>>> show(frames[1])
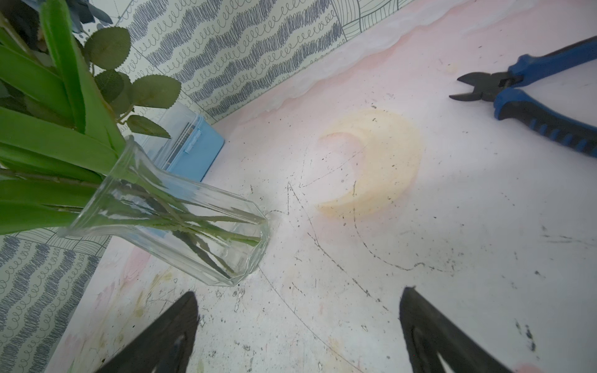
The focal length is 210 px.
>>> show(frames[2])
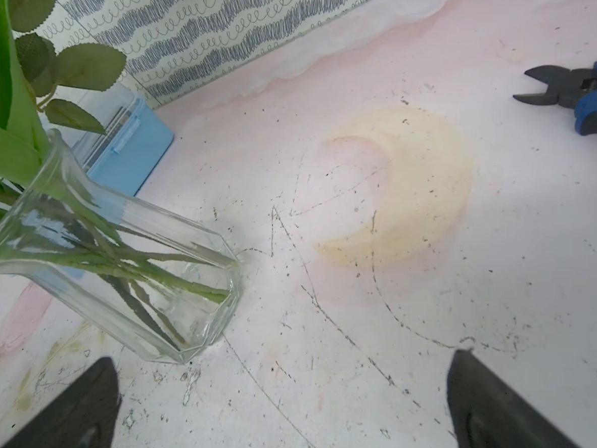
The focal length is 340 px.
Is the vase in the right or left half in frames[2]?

left

